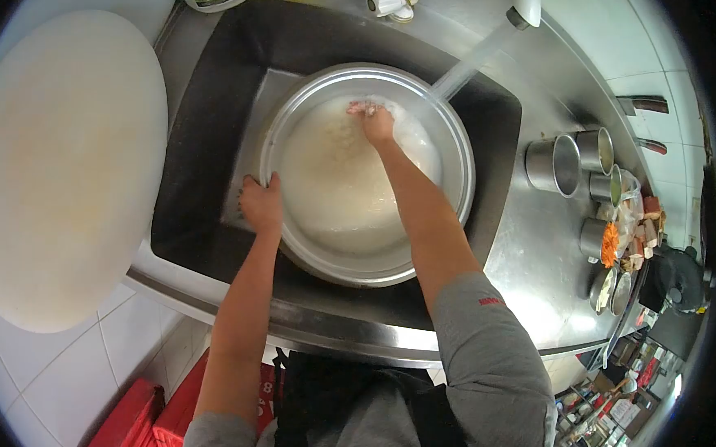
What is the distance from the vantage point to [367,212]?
23.41 inches

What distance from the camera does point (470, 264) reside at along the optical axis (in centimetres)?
28.3

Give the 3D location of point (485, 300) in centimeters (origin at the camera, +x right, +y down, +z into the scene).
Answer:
(12.9, 7.6, 22.0)

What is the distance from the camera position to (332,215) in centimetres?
57.4

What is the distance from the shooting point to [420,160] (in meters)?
0.59

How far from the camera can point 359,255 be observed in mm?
611

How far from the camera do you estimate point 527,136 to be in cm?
40.6

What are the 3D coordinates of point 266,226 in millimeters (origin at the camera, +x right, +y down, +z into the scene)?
(-150, 4, 394)

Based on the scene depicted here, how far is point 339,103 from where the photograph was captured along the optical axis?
0.52m

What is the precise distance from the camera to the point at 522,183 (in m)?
0.42

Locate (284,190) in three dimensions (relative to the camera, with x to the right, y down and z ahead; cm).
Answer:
(-16.4, -7.5, 53.8)

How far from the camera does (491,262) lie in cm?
43.7
